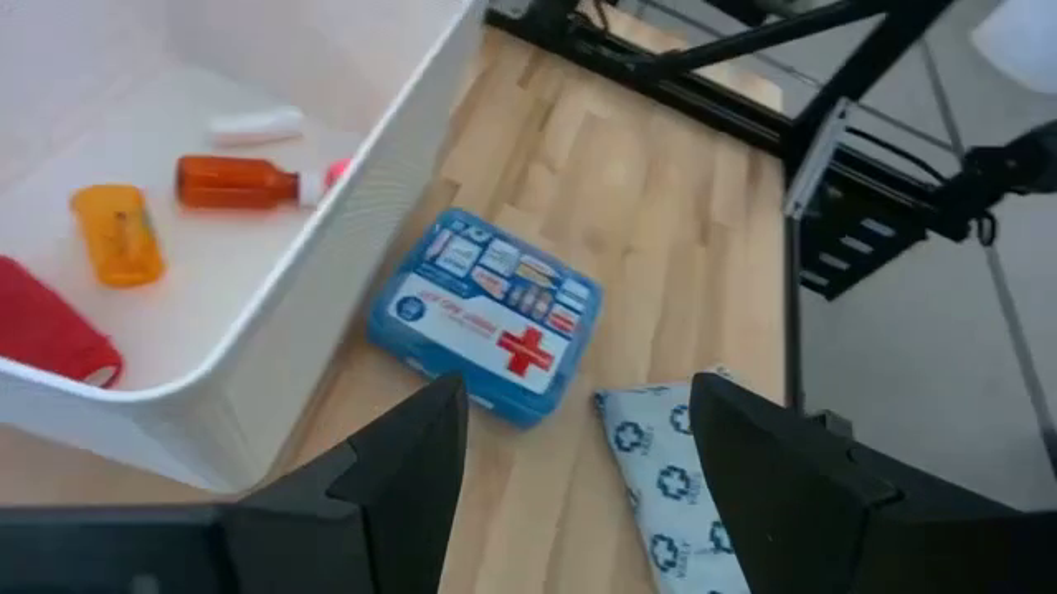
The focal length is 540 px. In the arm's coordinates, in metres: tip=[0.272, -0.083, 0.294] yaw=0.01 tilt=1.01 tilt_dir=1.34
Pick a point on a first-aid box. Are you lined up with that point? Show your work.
First-aid box: pixel (486, 307)
Where the gripper would land if it went straight down: (383, 585)
Gap right in the picture ~ 0.040 m
Gap up in the picture ~ 0.186 m
Picture right, in the arm's axes = (cos(yaw), sin(yaw)) = (cos(0.01), sin(0.01)) = (1.000, 0.010)
Picture up, in the arm's axes = (-sin(yaw), cos(yaw)) = (-0.010, 1.000)
Move = gap right * picture right + gap up * picture up = 0.040 * (1.000, 0.010) + 0.186 * (-0.010, 1.000) = (0.038, 0.186) m
Target = tip + move = (0.272, -0.083) + (0.038, 0.186) = (0.310, 0.103) m
Distance to move = sqrt(0.038**2 + 0.186**2) = 0.190 m
Lined up (within 0.02 m)? 0.190 >= 0.02, so no
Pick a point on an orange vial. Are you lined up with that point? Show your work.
Orange vial: pixel (108, 207)
Where the gripper would land if it went straight down: (383, 585)
Gap right in the picture ~ -0.222 m
Gap up in the picture ~ 0.209 m
Picture right, in the arm's axes = (cos(yaw), sin(yaw)) = (cos(0.01), sin(0.01)) = (1.000, 0.010)
Picture up, in the arm's axes = (-sin(yaw), cos(yaw)) = (-0.010, 1.000)
Move = gap right * picture right + gap up * picture up = -0.222 * (1.000, 0.010) + 0.209 * (-0.010, 1.000) = (-0.224, 0.207) m
Target = tip + move = (0.272, -0.083) + (-0.224, 0.207) = (0.048, 0.124) m
Distance to move = sqrt((-0.224)**2 + 0.207**2) = 0.305 m
Lined up (within 0.02 m)? 0.305 >= 0.02, so no
